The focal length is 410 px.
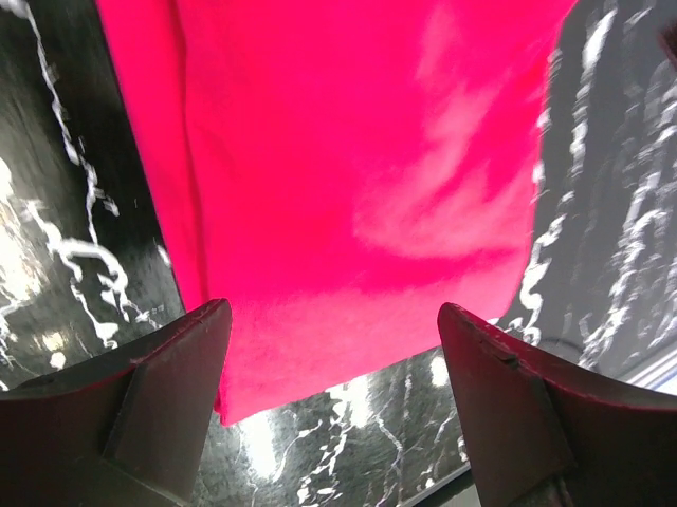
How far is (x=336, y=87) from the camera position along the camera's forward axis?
15.4 centimetres

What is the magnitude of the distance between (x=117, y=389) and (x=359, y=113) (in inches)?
5.12

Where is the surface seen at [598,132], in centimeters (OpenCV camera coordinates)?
(17.4, -8.4, 27.5)

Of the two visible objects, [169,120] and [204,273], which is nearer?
[169,120]

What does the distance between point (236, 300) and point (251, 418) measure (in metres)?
0.093

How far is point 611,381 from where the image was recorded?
7.9cm

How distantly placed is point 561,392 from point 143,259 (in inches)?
5.96

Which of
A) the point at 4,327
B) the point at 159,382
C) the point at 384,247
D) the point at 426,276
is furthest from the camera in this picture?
the point at 426,276

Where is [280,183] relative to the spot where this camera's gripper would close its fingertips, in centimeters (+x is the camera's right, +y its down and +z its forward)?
(-2.1, -4.8, 1.1)

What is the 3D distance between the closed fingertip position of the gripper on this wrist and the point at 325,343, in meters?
0.060

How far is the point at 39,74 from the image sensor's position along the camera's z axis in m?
0.126

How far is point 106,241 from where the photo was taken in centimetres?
15.4

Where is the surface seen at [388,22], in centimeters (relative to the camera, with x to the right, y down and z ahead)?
(1.8, -8.8, 15.4)

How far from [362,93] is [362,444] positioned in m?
0.238

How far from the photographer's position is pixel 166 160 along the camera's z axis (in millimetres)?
145

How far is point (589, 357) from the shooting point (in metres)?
0.431

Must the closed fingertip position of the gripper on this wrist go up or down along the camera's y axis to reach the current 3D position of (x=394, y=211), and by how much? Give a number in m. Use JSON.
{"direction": "up", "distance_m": 0.040}

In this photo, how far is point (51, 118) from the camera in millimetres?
131

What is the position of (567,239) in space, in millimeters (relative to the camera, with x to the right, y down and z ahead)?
(173, -14, 312)

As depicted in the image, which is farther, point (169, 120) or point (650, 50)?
point (650, 50)

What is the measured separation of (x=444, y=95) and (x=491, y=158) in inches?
1.82

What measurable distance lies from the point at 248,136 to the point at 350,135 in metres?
0.041

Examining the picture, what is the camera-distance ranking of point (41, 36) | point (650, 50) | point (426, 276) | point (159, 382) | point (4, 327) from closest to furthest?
point (159, 382) < point (41, 36) < point (4, 327) < point (426, 276) < point (650, 50)

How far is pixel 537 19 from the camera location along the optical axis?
19.1 centimetres

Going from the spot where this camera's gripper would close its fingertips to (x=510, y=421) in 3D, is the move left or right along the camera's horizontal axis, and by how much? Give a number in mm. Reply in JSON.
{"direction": "right", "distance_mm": 39}

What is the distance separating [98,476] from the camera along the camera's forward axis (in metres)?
0.069

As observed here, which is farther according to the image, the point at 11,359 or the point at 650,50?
the point at 650,50
